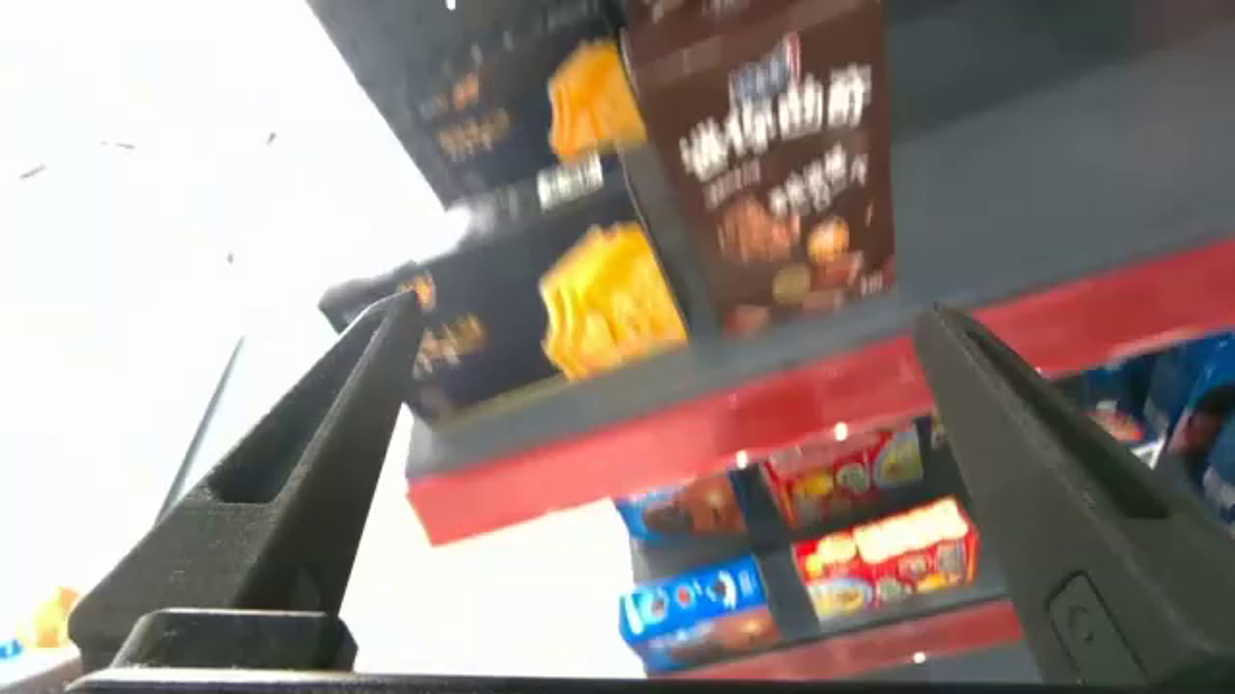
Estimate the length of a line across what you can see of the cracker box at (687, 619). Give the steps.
Real span ≈ 13.5 cm
Endpoints: (624, 637), (766, 599)
Span in pixels = √((766 - 624)² + (637 - 599)²) = 147 px
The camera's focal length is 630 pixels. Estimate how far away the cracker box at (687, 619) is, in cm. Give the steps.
Depth = focal length · real span / span in pixels = 630 · 13.5 / 147 = 57.9 cm
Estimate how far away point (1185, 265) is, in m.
0.283
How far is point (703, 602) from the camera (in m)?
0.581
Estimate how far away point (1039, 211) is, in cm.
32.2
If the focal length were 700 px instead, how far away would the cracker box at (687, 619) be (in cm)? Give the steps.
Depth = focal length · real span / span in pixels = 700 · 13.5 / 147 = 64.3 cm
